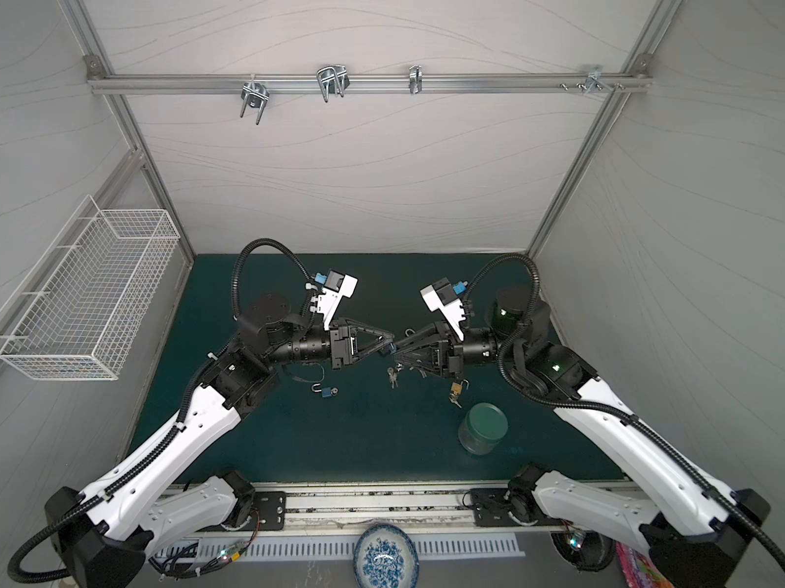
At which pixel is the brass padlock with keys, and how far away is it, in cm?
(456, 390), 92.6 cm
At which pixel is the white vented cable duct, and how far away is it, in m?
(251, 548), 0.713 m
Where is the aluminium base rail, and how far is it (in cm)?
(390, 505), 77.1 cm
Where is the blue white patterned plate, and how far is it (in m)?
(384, 555), 0.695 m
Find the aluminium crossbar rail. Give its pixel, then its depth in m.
(575, 81), 0.813 m
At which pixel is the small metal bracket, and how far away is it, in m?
(415, 83), 0.795 m
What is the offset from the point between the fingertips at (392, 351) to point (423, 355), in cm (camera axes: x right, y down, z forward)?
5.4, 1.0, 1.3
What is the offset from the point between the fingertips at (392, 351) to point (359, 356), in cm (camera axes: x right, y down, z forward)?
-5.5, 0.2, -3.6
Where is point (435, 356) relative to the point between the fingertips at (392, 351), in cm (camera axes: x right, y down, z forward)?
6.4, 0.3, -2.9
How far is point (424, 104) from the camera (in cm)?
87.1
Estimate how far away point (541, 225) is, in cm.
117.7
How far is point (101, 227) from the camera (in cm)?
77.9
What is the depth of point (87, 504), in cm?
39.1
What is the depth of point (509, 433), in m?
0.765
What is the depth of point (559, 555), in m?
0.706
